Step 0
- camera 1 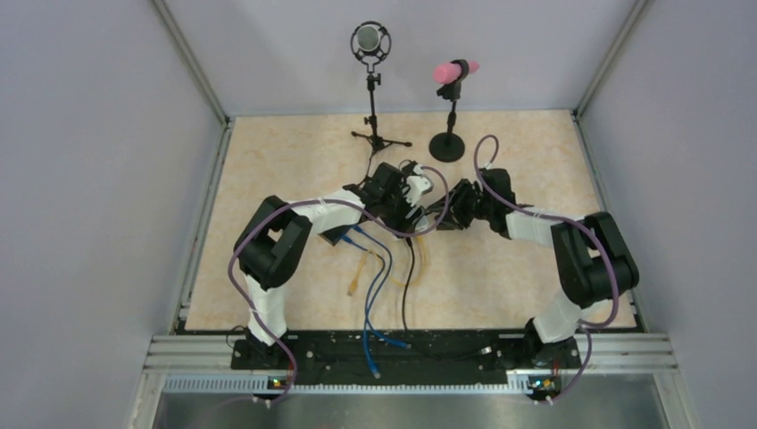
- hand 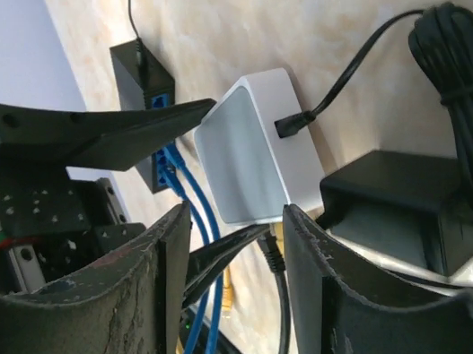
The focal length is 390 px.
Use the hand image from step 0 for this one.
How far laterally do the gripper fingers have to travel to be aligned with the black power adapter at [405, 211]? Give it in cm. 5.1 to the right
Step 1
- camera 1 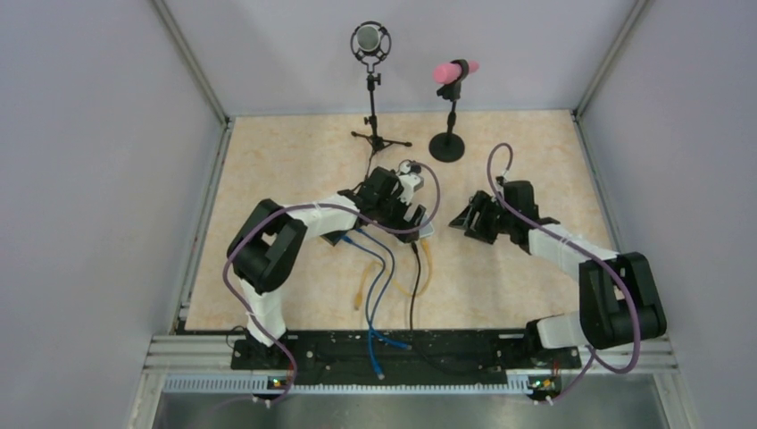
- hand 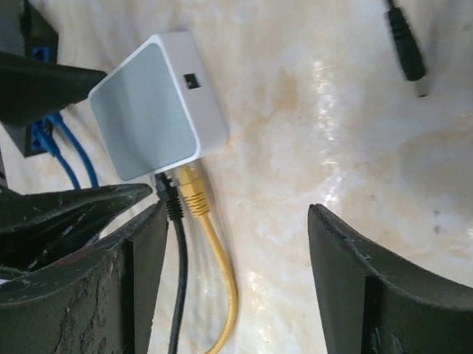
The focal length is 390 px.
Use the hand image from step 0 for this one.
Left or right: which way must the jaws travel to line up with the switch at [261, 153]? right
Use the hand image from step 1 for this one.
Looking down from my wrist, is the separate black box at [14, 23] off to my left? Yep.
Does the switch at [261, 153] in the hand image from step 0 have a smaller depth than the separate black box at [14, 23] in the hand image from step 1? Yep.
